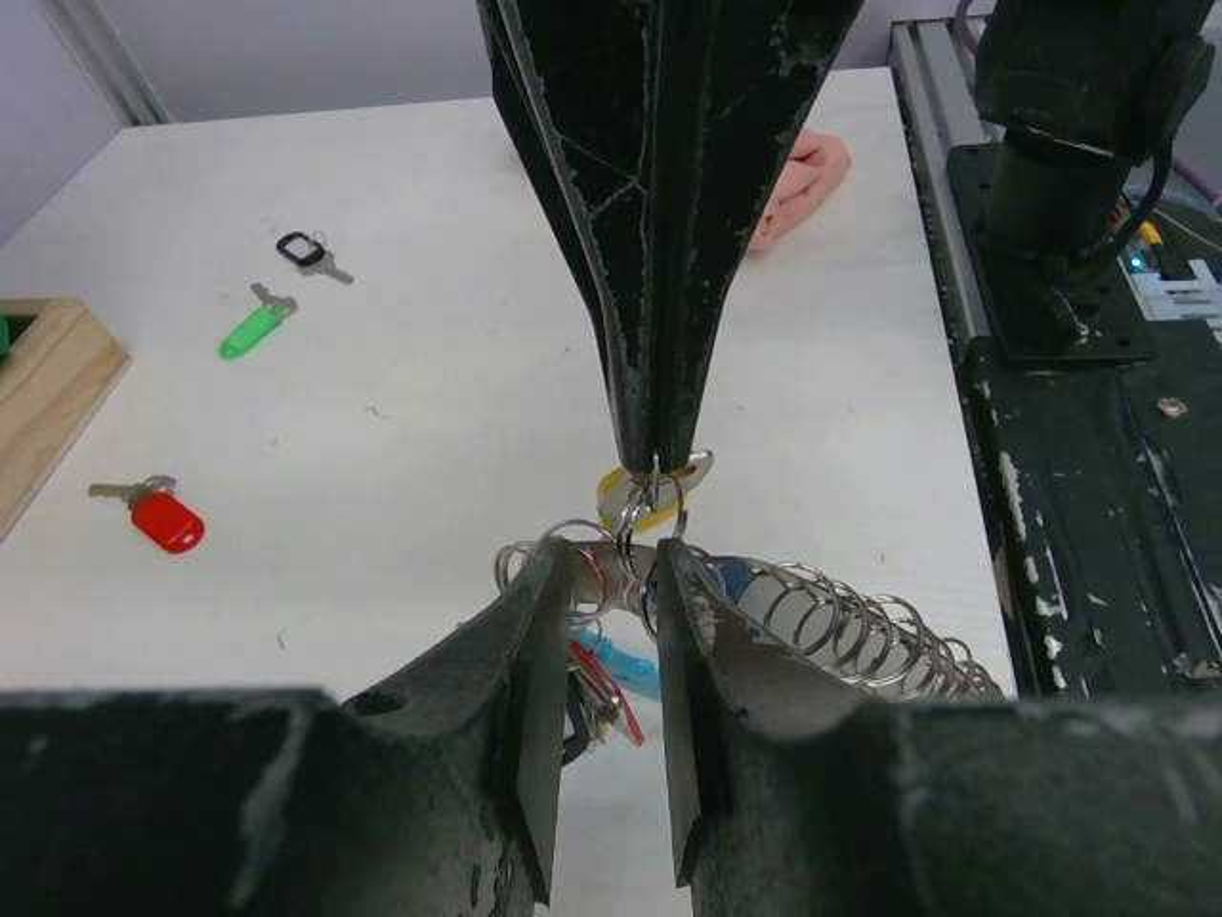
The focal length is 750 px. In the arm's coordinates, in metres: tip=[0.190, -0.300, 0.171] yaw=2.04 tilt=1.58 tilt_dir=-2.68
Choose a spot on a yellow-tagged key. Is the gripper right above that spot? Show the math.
Yellow-tagged key: pixel (648, 499)
Going straight down, the gripper lands at: (610, 553)
Error right in the picture ≈ 0.009 m
Error up in the picture ≈ 0.001 m
Picture right, in the arm's axes = (cos(yaw), sin(yaw)) = (cos(2.04), sin(2.04)) = (-0.452, 0.892)
Picture up, in the arm's axes = (-sin(yaw), cos(yaw)) = (-0.892, -0.452)
Move = error right · picture right + error up · picture up = 0.009 · (-0.452, 0.892) + 0.001 · (-0.892, -0.452) = (-0.005, 0.008) m
Target = tip + move = (0.190, -0.300) + (-0.005, 0.008) = (0.185, -0.292) m
Length of the move = √((-0.005)² + 0.008²) = 0.009 m
Lined up (within 0.02 m)? 0.009 < 0.02, so yes
